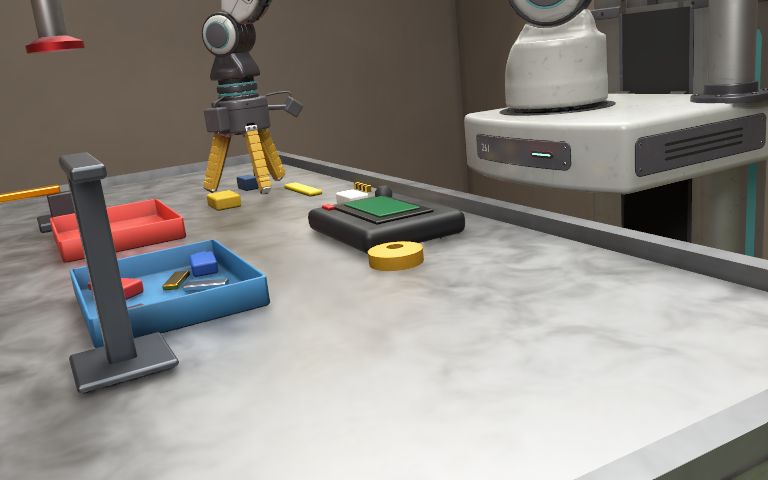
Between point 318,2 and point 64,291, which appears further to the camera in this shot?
point 318,2

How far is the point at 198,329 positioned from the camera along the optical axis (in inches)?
23.33

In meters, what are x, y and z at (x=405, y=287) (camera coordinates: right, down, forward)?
(0.020, 0.043, 0.643)

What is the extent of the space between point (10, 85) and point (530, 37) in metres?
2.045

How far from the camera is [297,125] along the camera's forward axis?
2842mm

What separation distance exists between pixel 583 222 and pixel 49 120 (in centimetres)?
220.0

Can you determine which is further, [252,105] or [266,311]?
[252,105]

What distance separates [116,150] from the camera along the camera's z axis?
8.328 feet

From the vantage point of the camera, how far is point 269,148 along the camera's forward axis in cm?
117.7

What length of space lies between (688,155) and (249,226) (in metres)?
0.550

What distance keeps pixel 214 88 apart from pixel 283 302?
7.179 ft

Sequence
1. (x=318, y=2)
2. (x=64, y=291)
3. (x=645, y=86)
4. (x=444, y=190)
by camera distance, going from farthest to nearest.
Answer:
1. (x=318, y=2)
2. (x=645, y=86)
3. (x=444, y=190)
4. (x=64, y=291)

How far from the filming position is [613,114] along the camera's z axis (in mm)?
827

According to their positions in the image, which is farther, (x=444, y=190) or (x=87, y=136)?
(x=87, y=136)

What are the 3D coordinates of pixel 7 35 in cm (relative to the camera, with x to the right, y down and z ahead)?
(-123.4, -67.0, 231.5)

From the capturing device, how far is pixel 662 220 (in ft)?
3.464

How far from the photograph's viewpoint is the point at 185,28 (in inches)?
101.26

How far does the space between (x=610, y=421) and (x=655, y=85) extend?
75.1 centimetres

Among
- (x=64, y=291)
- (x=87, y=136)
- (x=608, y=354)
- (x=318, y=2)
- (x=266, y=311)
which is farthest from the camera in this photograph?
(x=318, y=2)

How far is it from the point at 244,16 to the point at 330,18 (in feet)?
6.085

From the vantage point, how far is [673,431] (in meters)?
0.375

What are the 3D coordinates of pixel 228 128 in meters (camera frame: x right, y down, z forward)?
(-0.239, -0.171, 1.085)

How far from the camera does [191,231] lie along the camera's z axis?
952 mm
